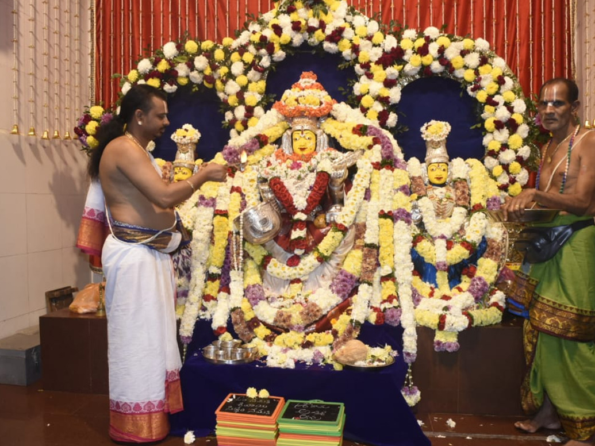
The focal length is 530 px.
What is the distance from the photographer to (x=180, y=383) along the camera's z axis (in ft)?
11.9

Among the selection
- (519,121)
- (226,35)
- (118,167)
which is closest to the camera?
(118,167)

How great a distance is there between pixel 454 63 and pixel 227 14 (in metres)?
2.60

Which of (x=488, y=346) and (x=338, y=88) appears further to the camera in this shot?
(x=338, y=88)

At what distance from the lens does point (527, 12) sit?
5.35 m

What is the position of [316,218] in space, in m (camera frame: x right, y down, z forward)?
(0.16, -0.04, 4.52)

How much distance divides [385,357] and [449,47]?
3035mm

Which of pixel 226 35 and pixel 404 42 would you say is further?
pixel 226 35

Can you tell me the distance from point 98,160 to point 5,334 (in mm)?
2373

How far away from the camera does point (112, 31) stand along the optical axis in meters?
6.06

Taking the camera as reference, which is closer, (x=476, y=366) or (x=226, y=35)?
(x=476, y=366)

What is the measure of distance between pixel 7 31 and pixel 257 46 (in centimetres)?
227

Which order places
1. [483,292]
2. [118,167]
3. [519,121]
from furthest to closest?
1. [519,121]
2. [483,292]
3. [118,167]

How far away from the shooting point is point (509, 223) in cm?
336

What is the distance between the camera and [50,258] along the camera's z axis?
540cm

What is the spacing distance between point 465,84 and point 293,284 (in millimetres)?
2579

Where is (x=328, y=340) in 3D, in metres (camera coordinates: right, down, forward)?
(0.23, 0.87, 3.89)

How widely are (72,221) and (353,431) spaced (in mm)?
3894

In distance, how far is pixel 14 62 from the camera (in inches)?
195

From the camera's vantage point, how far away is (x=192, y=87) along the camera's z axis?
221 inches

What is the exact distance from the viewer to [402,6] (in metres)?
5.58

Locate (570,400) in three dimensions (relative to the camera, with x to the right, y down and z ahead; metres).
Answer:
(1.70, 1.11, 3.22)

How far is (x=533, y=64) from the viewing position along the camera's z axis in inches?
210
